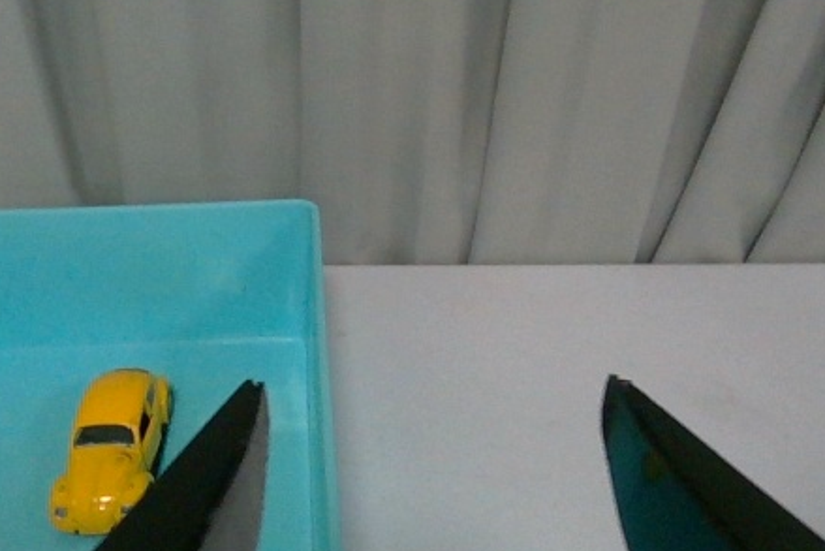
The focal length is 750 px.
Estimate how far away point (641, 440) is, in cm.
8.7
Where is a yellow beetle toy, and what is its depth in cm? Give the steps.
Position in the image: (108, 452)
Edge pixels: (85, 535), (141, 369)
Size in the image = √((141 - 85)² + (535 - 369)²) = 175 px
Actual size ≈ 9.0 cm
Depth = focal length · actual size / size in the image = 750 · 9.0 / 175 = 38.6 cm
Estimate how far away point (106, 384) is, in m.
0.405
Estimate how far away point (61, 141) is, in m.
0.496
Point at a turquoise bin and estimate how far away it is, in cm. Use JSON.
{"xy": [284, 230], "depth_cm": 46.0}
